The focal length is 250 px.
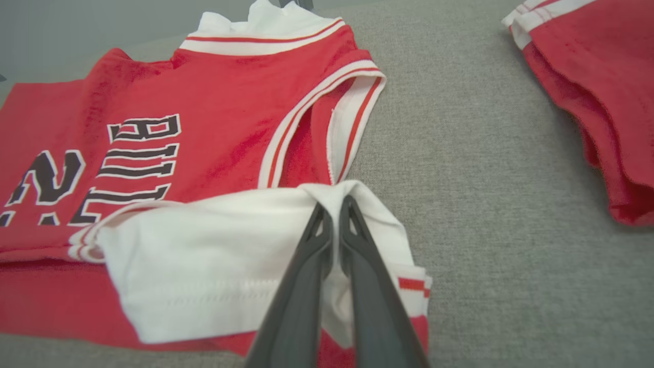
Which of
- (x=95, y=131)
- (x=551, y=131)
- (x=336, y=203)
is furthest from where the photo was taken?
(x=95, y=131)

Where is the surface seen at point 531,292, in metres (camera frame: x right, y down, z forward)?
(0.083, 0.045, 0.099)

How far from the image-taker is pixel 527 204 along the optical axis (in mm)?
117

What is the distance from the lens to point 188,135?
17.4 cm

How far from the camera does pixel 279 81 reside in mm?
188

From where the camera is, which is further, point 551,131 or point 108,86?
point 108,86

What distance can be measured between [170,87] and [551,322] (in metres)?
0.282

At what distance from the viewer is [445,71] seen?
0.568ft

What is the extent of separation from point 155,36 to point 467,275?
32.56 inches

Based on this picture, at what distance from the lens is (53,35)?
643 millimetres

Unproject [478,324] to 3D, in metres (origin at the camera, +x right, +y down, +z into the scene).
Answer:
(0.060, 0.056, 0.097)

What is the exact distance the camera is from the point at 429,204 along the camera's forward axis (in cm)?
12.4

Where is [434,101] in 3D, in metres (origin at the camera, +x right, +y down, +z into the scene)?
(0.068, -0.050, 0.159)

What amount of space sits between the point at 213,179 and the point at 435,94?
0.148 m

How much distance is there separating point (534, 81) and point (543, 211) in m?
0.094

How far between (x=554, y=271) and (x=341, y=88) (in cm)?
14.7

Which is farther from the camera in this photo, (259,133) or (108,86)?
(108,86)

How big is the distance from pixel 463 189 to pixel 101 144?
24.4 cm

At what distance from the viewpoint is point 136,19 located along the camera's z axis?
60.6 cm

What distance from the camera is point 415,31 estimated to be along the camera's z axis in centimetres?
21.1

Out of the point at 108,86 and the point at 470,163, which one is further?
the point at 108,86

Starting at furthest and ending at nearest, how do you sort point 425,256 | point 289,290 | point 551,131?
point 551,131, point 425,256, point 289,290

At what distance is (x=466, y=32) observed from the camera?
19.8cm
